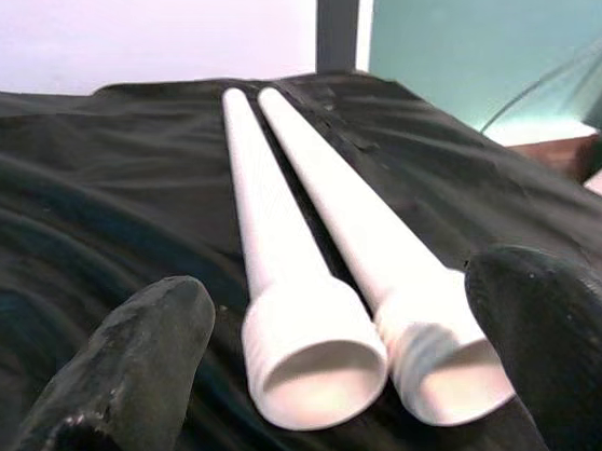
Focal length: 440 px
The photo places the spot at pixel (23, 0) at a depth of 18.6 inches.
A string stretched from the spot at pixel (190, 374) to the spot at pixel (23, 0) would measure 21.6 inches.
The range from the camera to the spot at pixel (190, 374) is 3.5 inches.
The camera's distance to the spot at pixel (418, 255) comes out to 6.4 inches.
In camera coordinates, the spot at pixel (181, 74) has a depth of 21.5 inches.
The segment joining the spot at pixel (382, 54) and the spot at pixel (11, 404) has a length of 26.1 inches.
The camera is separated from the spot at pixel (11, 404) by 5.7 inches.
